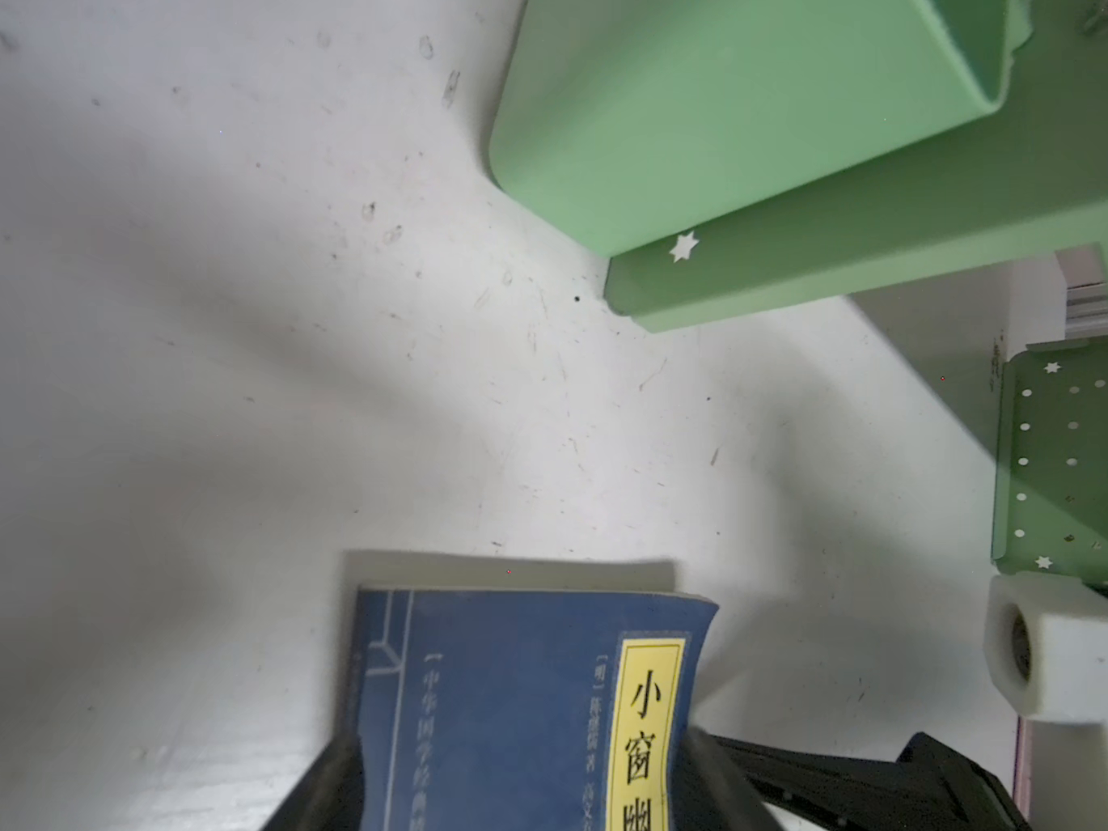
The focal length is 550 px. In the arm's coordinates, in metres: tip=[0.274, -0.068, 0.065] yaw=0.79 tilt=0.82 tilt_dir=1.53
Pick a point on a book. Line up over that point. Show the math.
Book: pixel (520, 695)
Going straight down, the gripper lands at: (394, 682)
Gap right in the picture ≈ 0.036 m
Gap up in the picture ≈ -0.011 m
Picture right, in the arm's axes = (cos(yaw), sin(yaw)) = (cos(0.79), sin(0.79)) = (0.704, 0.710)
Picture up, in the arm's axes = (-sin(yaw), cos(yaw)) = (-0.710, 0.704)
Move = gap right · picture right + gap up · picture up = 0.036 · (0.704, 0.710) + (-0.011) · (-0.710, 0.704) = (0.033, 0.018) m
Target = tip + move = (0.274, -0.068) + (0.033, 0.018) = (0.307, -0.050) m
Length of the move = √(0.033² + 0.018²) = 0.038 m
Lined up to begin with (within 0.02 m)? 0.038 ≥ 0.02, so no
